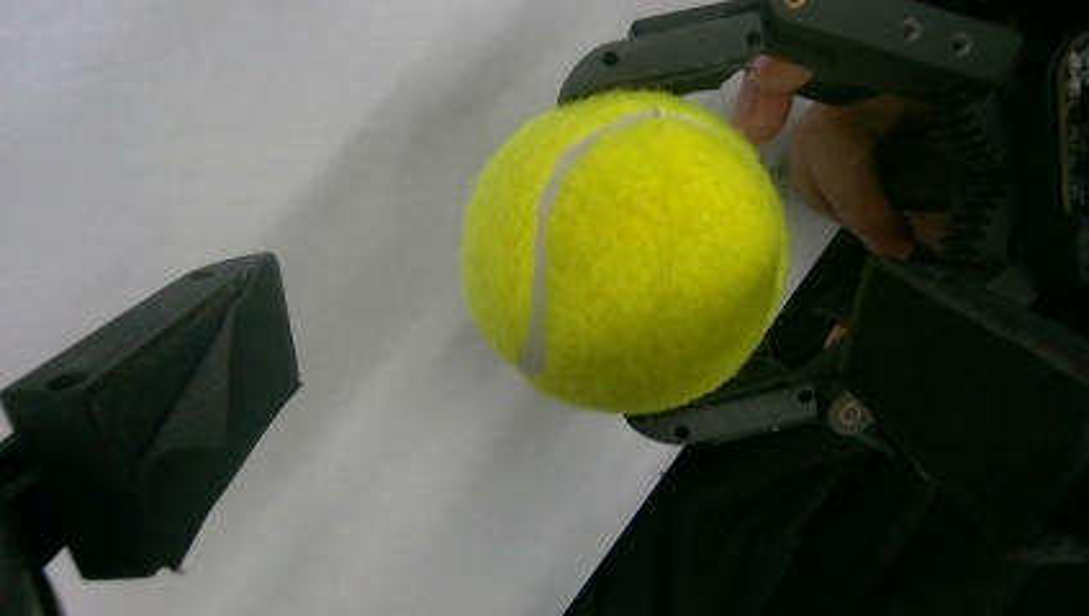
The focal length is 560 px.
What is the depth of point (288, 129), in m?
0.17
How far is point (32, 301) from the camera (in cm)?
15.5
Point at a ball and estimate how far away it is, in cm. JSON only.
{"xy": [627, 250], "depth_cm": 8.8}
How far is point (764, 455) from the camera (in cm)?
29.7
